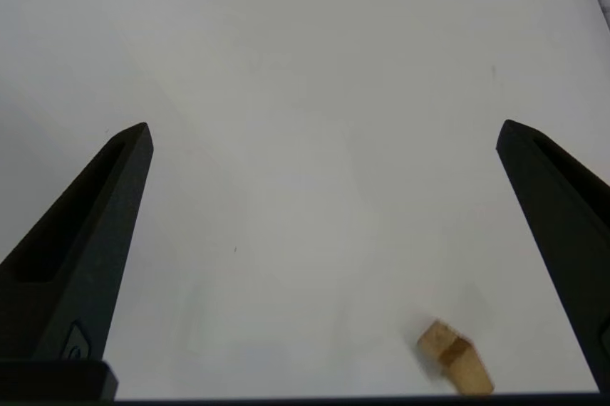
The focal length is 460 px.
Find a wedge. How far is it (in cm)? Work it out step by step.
Pixel: (455, 360)
Edge pixels: (443, 376), (474, 346)
Size in pixels = sqrt((474 - 443)^2 + (376 - 346)^2) = 43 px
Real size: about 3.7 cm
Depth = focal length * real size / size in pixels = 460 * 3.7 / 43 = 39.6 cm
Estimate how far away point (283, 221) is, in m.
0.35
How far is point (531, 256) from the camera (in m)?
0.48
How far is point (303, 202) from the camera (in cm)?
35.6
